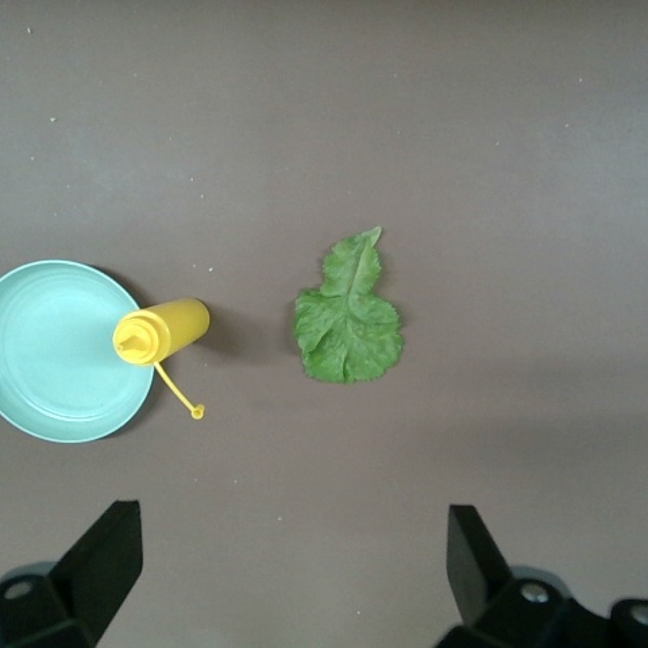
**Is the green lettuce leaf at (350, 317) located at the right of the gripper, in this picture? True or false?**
True.

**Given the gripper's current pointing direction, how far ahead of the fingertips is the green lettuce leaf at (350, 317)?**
Approximately 396 mm.

